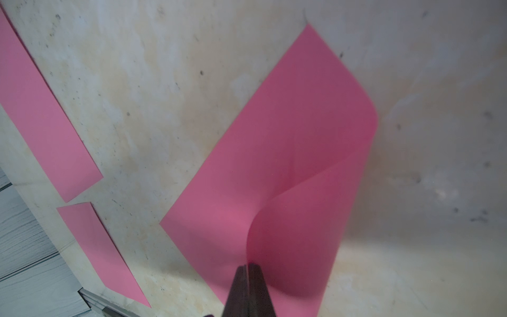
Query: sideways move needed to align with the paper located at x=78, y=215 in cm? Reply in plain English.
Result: Something like 28.7 cm left.
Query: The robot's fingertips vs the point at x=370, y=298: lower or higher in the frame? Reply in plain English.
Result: The robot's fingertips are higher in the frame.
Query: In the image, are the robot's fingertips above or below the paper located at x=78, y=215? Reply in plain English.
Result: The robot's fingertips appear below the paper located at x=78, y=215 in the image.
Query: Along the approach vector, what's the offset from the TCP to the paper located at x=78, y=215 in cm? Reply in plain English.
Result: About 16.5 cm, forward only.
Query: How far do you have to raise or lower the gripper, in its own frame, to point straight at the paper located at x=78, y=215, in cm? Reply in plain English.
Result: Go 11.0 cm down.
